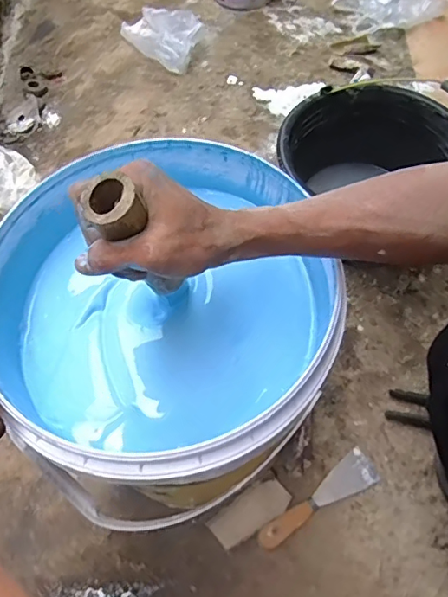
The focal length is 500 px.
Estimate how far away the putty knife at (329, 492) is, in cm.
63.7
